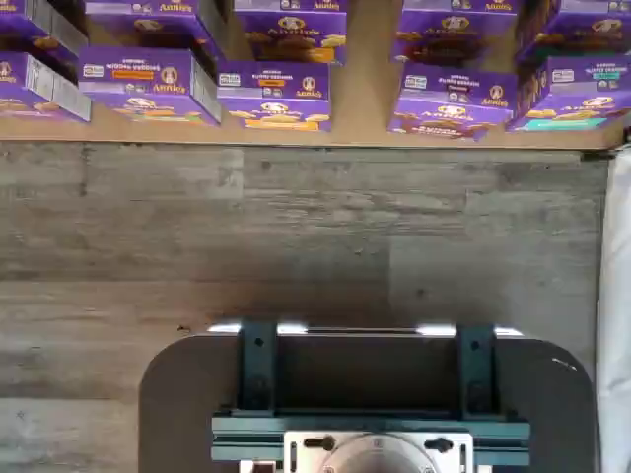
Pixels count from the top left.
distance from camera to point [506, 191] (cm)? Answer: 98.3
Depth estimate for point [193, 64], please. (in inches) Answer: 29.3
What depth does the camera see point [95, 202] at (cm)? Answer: 100.8
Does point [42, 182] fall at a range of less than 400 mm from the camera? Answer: No.
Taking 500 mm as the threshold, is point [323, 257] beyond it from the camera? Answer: Yes.
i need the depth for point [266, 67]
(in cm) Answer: 72.8
